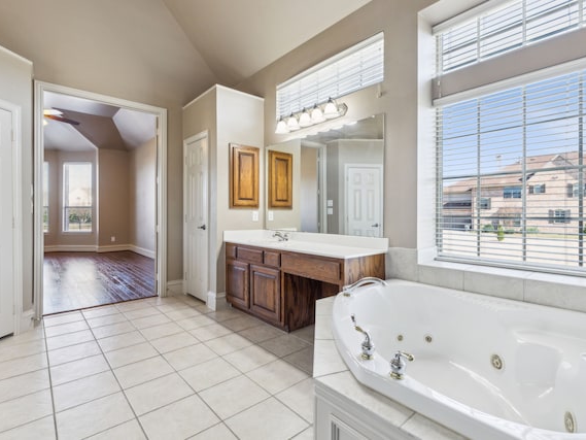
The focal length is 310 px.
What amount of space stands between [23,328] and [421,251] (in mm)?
3632

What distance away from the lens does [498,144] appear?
2285 mm

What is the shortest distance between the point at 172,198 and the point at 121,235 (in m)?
5.34

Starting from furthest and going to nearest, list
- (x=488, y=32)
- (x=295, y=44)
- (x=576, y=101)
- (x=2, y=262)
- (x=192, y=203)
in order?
1. (x=192, y=203)
2. (x=295, y=44)
3. (x=2, y=262)
4. (x=488, y=32)
5. (x=576, y=101)

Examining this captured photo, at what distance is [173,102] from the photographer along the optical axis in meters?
4.26

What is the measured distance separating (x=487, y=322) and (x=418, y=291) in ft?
1.52

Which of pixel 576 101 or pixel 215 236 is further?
pixel 215 236

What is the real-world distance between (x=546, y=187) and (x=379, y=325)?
4.68 ft

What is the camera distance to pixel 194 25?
12.8 ft

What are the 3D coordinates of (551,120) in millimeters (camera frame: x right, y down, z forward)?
(1663, -642, 2030)

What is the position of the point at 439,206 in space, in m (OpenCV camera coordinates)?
(1.22, -0.11, 2.63)

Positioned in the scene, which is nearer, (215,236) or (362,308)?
(362,308)

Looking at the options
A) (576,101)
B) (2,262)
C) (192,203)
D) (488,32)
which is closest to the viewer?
(576,101)

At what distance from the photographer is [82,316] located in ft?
11.0

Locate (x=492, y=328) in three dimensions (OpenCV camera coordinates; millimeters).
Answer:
(1145, 620, 1807)

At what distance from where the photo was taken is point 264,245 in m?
3.13

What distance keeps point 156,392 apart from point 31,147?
271cm

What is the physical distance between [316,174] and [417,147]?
1.10 metres

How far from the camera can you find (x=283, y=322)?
2906mm

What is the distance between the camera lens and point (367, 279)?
2.17 meters

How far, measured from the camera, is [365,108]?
284 cm

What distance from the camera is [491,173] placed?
2.32 metres

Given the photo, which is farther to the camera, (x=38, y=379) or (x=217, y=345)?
(x=217, y=345)
